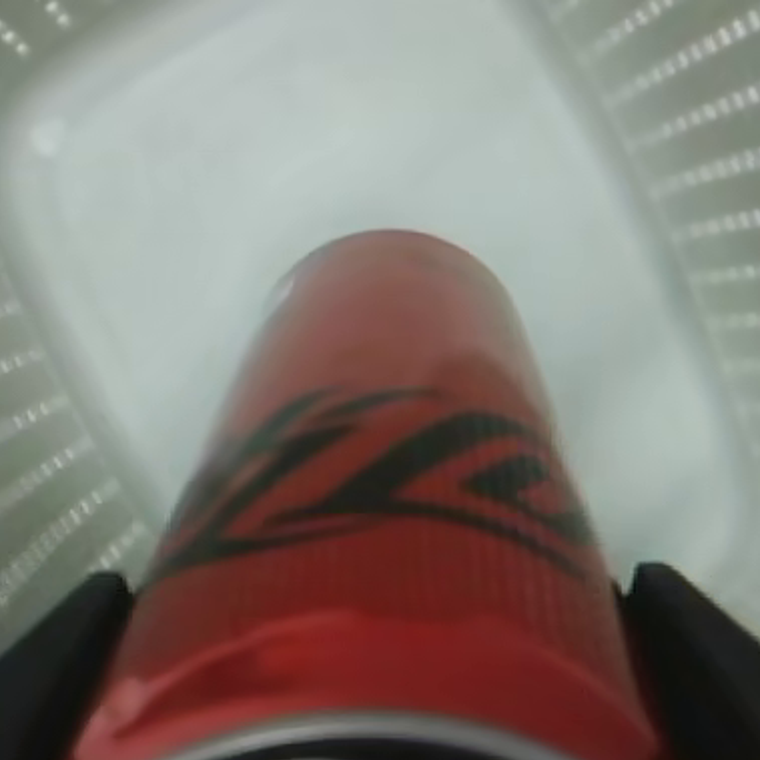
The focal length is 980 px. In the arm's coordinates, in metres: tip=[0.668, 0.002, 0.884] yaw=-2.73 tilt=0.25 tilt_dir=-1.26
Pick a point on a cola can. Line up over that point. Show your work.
Cola can: at (377, 502)
Spot straight below the gripper: (383, 651)
Offset right in the image ≈ -0.002 m
Offset up in the image ≈ 0.026 m
Image right, in the arm's axes = (cos(yaw), sin(yaw)) = (cos(-2.73), sin(-2.73)) = (-0.916, -0.400)
Image up, in the arm's axes = (-sin(yaw), cos(yaw)) = (0.400, -0.916)
Move = offset right × image right + offset up × image up = -0.002 × (-0.916, -0.400) + 0.026 × (0.400, -0.916) = (0.012, -0.023) m
New position = tip + move = (0.668, 0.002) + (0.012, -0.023) = (0.680, -0.021) m
Distance to move = √(0.012² + (-0.023)²) = 0.026 m
Lined up before the move (within 0.02 m)? 0.026 ≥ 0.02, so no
